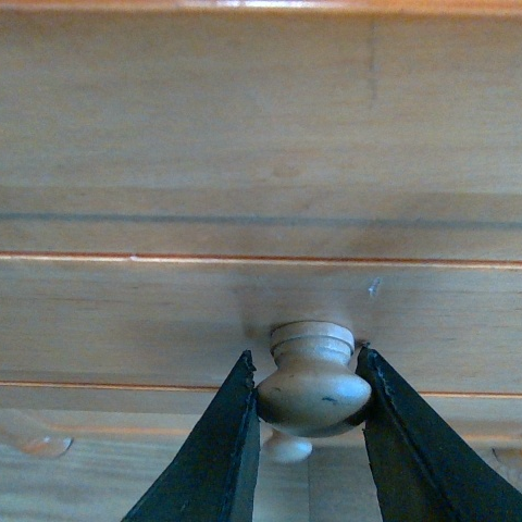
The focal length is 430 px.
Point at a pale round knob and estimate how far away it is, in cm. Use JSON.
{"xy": [314, 389], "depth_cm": 7.9}
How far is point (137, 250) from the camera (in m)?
0.068
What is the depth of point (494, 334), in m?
0.090
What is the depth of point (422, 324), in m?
0.087
